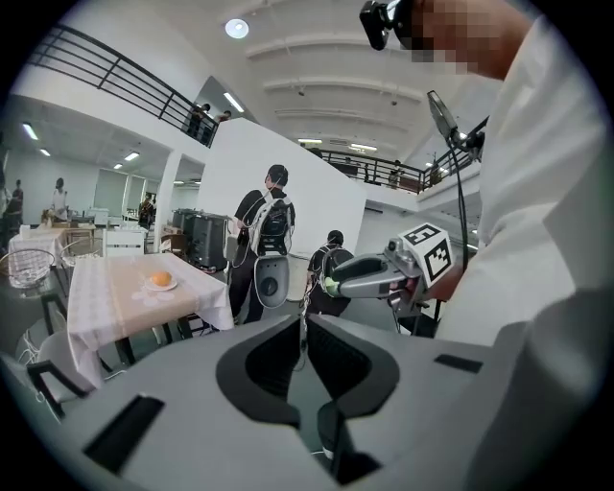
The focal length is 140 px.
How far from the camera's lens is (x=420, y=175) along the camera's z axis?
3.37m

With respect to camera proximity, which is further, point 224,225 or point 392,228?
point 392,228

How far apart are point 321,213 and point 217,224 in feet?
6.09

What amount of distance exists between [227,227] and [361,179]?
3.75 m

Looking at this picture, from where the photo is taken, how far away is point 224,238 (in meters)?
2.49

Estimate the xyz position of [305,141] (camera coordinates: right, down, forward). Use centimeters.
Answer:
(-5.7, -484.3, 593.4)

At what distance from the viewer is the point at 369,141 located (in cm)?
539.1

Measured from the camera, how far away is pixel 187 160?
271.1 centimetres

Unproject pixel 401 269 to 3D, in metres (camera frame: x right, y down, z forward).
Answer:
(0.156, 0.042, 0.212)

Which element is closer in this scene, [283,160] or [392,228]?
[283,160]

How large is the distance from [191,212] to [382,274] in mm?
3250

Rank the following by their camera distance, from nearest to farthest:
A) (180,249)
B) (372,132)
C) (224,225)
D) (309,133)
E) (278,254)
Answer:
(278,254) < (180,249) < (224,225) < (372,132) < (309,133)

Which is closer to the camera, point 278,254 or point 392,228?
point 278,254

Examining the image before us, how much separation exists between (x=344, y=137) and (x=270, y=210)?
6.85 m

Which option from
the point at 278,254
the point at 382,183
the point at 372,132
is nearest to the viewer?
the point at 278,254

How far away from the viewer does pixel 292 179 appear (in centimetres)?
255.7

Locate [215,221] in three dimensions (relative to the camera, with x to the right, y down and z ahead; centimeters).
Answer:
(-157.9, -41.1, 224.8)

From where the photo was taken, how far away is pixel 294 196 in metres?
2.57

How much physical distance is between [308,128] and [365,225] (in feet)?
16.50

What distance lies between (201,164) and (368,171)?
15.509 feet

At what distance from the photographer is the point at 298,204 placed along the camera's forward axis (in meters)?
2.56

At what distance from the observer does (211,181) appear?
9.457 ft

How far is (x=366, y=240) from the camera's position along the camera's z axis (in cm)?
452.3
